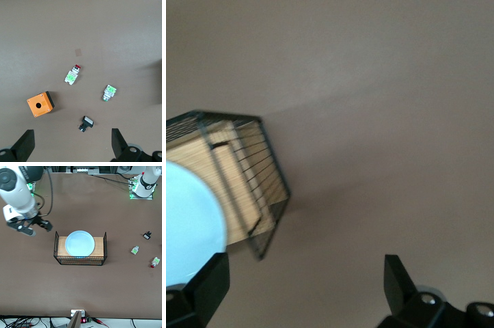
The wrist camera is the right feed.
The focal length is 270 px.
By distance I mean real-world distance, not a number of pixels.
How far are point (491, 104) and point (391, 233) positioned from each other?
306 millimetres

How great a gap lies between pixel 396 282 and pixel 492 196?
1.600 feet

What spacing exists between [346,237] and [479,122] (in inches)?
13.08

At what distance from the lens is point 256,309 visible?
544 mm

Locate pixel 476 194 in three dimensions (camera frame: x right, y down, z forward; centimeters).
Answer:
(28.5, 6.0, 51.4)

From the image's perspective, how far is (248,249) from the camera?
0.52 metres

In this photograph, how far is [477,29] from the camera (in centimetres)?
46.4

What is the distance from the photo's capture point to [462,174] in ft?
1.66

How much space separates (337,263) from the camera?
20.89 inches

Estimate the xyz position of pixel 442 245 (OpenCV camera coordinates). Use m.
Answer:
(0.225, 0.164, 0.530)

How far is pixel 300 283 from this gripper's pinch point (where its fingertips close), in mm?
417

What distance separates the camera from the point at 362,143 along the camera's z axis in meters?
0.49

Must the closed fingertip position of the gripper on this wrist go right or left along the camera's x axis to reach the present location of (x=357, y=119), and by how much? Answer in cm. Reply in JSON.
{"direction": "right", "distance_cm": 6.2}

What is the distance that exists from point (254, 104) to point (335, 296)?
0.41 m

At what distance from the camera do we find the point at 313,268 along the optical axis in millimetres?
531

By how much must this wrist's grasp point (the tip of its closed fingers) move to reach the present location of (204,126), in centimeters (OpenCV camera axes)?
(-10.5, -9.6, 8.0)

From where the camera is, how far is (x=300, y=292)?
53.9 centimetres

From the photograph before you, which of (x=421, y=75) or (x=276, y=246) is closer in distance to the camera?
(x=421, y=75)

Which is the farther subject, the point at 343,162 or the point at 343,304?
the point at 343,304

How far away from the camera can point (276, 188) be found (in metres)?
0.46

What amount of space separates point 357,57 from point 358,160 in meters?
0.18

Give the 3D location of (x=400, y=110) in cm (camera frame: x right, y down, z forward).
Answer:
(12.8, -9.7, 48.4)

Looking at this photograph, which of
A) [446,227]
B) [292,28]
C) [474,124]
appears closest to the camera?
[292,28]

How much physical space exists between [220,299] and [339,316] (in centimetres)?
48.8

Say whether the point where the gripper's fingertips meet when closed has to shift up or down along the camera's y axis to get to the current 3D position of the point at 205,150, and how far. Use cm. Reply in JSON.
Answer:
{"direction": "up", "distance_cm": 7.7}

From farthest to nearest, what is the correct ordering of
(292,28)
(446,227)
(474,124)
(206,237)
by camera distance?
(446,227) > (474,124) > (292,28) > (206,237)
